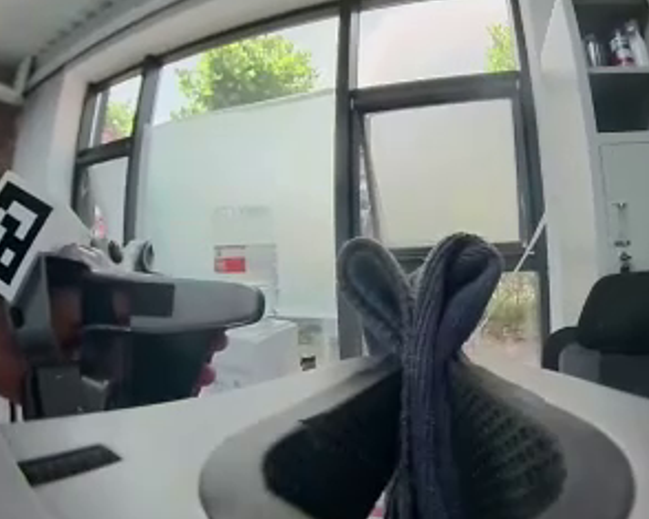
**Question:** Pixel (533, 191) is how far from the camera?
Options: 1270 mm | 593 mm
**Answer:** 1270 mm

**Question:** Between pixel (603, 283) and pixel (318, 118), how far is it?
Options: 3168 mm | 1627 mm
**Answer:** 1627 mm

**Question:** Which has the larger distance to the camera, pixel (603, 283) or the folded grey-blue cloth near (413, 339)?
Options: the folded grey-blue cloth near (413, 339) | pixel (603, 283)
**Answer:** pixel (603, 283)

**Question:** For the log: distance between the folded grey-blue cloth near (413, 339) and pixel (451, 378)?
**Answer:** 17 mm

